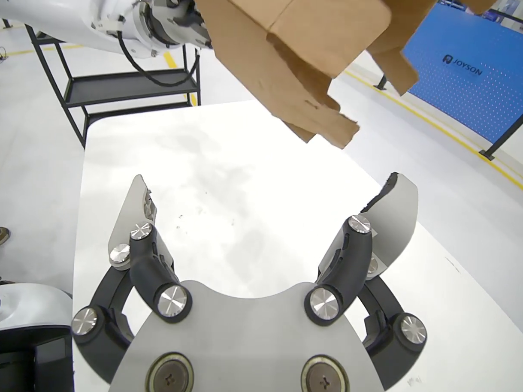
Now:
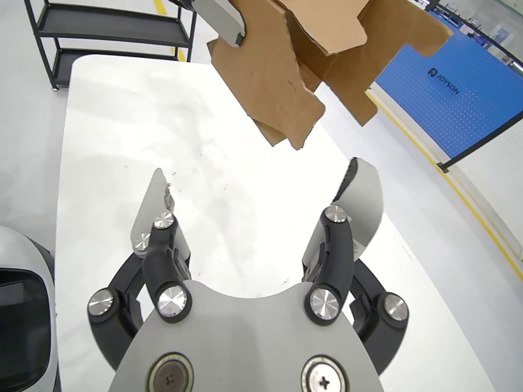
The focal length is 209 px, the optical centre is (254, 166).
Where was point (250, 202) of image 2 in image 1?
[260, 233]
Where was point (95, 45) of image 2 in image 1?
[119, 106]
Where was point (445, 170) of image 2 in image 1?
[489, 157]
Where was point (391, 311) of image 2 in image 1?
on the gripper
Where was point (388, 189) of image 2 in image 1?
[428, 190]
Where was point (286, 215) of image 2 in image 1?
[300, 243]
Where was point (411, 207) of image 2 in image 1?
[460, 206]
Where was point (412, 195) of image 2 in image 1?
[458, 192]
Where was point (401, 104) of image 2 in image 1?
[422, 98]
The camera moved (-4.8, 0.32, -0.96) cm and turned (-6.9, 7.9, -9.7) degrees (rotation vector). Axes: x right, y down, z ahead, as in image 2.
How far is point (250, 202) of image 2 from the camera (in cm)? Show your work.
In image 1: (260, 233)
Lens distortion: small
With the camera's turn undone = (260, 233) rotated by (6.9, -7.9, 9.7) degrees = (222, 204)
Shift in x = 222 - 250 = -28 px
Pixels from centre = 222 - 254 = -32 px
Depth = (focal length * move right - pixels from centre * move ahead) / shift = (209 * (-4.8) - (-32) * (-0.96)) / (-28) = (-1003.2 - 30.72) / (-28) = -1033.92 / (-28) = 36.9 cm
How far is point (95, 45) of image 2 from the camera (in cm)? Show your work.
In image 1: (119, 106)
Lens distortion: too large to triangulate
Estimated depth: about 135.4 cm
